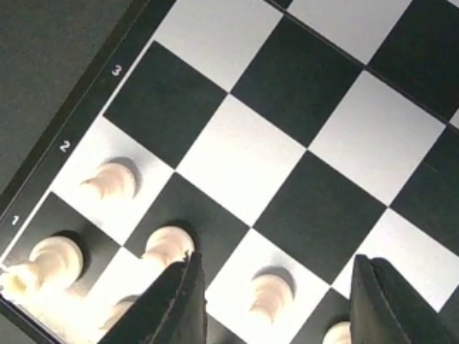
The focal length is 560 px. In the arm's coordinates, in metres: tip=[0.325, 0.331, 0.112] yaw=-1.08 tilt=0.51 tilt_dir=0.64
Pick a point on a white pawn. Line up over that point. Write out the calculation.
White pawn: pixel (338, 339)
Spot straight below the gripper: (297, 213)
Gap right in the image ≈ 0.013 m
Gap up in the image ≈ -0.039 m
Image right, in the arm's axes = (cos(yaw), sin(yaw)) = (cos(-1.08), sin(-1.08)) = (0.471, -0.882)
Image up, in the arm's axes = (-sin(yaw), cos(yaw)) = (0.882, 0.471)
Move = gap right × image right + gap up × image up = 0.013 × (0.471, -0.882) + (-0.039) × (0.882, 0.471) = (-0.028, -0.030) m
Goal = tip + move = (0.325, 0.331) + (-0.028, -0.030) = (0.297, 0.301) m
Length of the move = √((-0.028)² + (-0.030)²) = 0.041 m
Lined up before the move (within 0.02 m)? 0.041 ≥ 0.02, so no
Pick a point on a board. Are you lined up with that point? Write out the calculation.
Board: pixel (429, 47)
Spot straight below the gripper: (297, 213)
Gap right in the image ≈ 0.043 m
Gap up in the image ≈ 0.052 m
Image right, in the arm's axes = (cos(yaw), sin(yaw)) = (cos(-1.08), sin(-1.08)) = (0.471, -0.882)
Image up, in the arm's axes = (-sin(yaw), cos(yaw)) = (0.882, 0.471)
Move = gap right × image right + gap up × image up = 0.043 × (0.471, -0.882) + 0.052 × (0.882, 0.471) = (0.066, -0.013) m
Goal = tip + move = (0.325, 0.331) + (0.066, -0.013) = (0.391, 0.318) m
Length of the move = √(0.066² + (-0.013)²) = 0.067 m
Lined up (within 0.02 m)? 0.067 ≥ 0.02, so no
